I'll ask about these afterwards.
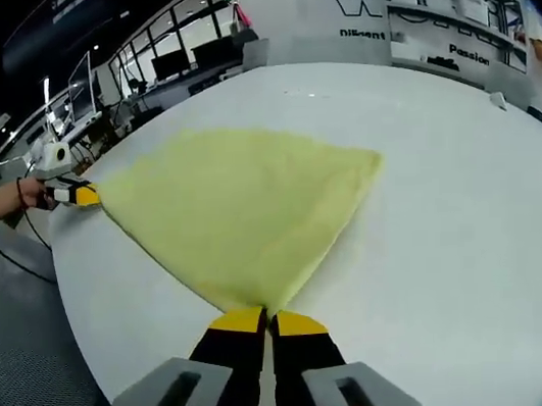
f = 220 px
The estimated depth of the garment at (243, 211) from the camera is 0.19 m.
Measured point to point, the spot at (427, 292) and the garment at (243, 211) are 0.16 m apart.
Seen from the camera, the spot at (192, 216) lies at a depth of 0.20 m.
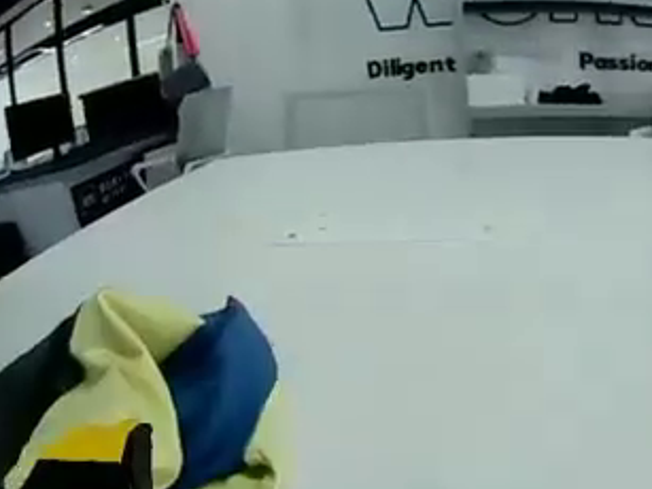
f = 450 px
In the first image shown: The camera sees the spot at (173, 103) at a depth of 2.07 m.
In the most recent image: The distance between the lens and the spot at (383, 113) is 1.21 m.
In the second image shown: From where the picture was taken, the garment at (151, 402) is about 0.25 m away.
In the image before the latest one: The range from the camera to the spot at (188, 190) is 0.24 m.
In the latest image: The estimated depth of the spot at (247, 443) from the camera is 0.23 m.
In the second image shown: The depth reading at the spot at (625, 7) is 1.94 m.
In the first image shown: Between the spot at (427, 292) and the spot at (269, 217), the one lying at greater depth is the spot at (269, 217).
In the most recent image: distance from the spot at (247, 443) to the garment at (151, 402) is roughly 0.07 m
